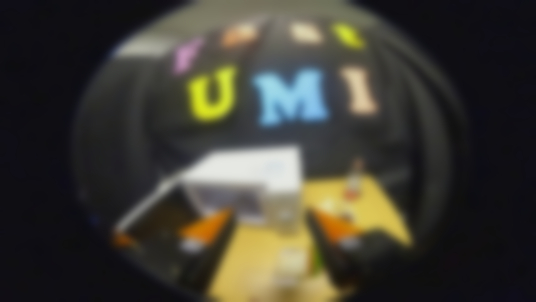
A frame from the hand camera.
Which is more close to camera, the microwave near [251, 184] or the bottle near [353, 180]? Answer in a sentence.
Comparing how far the microwave near [251, 184] and the bottle near [353, 180] are from the camera, the nearer is the microwave.
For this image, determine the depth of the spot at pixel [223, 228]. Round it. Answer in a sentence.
Relative to the camera, the spot at pixel [223, 228] sits at a depth of 10 cm.
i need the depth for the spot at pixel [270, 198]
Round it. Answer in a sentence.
The spot at pixel [270, 198] appears at a camera distance of 31 cm.
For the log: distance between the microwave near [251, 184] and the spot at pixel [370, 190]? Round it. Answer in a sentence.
A straight line from the microwave near [251, 184] to the spot at pixel [370, 190] would be 56 cm long.
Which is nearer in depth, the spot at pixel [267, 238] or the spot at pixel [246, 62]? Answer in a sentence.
Looking at the spot at pixel [267, 238] and the spot at pixel [246, 62], what sits nearer the lens is the spot at pixel [267, 238].
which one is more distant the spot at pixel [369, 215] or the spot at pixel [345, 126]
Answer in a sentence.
As for the spot at pixel [369, 215] and the spot at pixel [345, 126], the farther away is the spot at pixel [345, 126].
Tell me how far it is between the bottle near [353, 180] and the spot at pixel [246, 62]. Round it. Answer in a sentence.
The real-world distance between the bottle near [353, 180] and the spot at pixel [246, 62] is approximately 80 cm.
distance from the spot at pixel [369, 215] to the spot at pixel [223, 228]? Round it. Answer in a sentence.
From the spot at pixel [369, 215] to the spot at pixel [223, 228] it is 53 cm.
